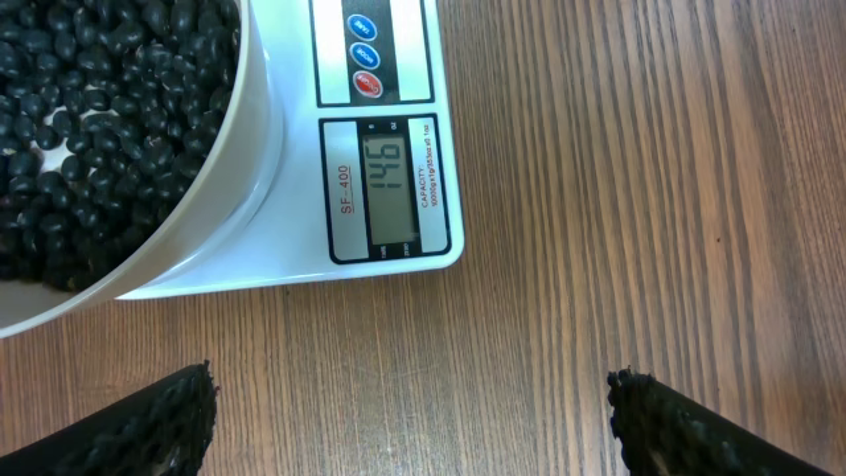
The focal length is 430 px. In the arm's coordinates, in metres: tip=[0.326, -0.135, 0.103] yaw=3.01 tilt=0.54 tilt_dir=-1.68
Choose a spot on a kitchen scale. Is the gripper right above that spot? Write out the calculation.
Kitchen scale: pixel (348, 213)
Spot straight below the gripper: (425, 326)
Error right in the image ≈ -0.035 m
Error up in the image ≈ 0.053 m
Image right, in the arm's axes = (cos(yaw), sin(yaw)) = (cos(3.01), sin(3.01)) = (-0.991, 0.131)
Image up, in the arm's axes = (-sin(yaw), cos(yaw)) = (-0.131, -0.991)
Move = error right · image right + error up · image up = -0.035 · (-0.991, 0.131) + 0.053 · (-0.131, -0.991) = (0.028, -0.057) m
New position = tip + move = (0.326, -0.135) + (0.028, -0.057) = (0.354, -0.192) m
Length of the move = √(0.028² + (-0.057)²) = 0.064 m
Lined up (within 0.02 m)? 0.064 ≥ 0.02, so no
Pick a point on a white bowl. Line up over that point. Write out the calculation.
White bowl: pixel (206, 216)
Spot straight below the gripper: (425, 326)
Error right in the image ≈ -0.066 m
Error up in the image ≈ 0.043 m
Image right, in the arm's axes = (cos(yaw), sin(yaw)) = (cos(3.01), sin(3.01)) = (-0.991, 0.131)
Image up, in the arm's axes = (-sin(yaw), cos(yaw)) = (-0.131, -0.991)
Move = error right · image right + error up · image up = -0.066 · (-0.991, 0.131) + 0.043 · (-0.131, -0.991) = (0.060, -0.051) m
New position = tip + move = (0.326, -0.135) + (0.060, -0.051) = (0.386, -0.186) m
Length of the move = √(0.060² + (-0.051)²) = 0.079 m
Lined up to begin with (within 0.02 m)? 0.079 ≥ 0.02, so no
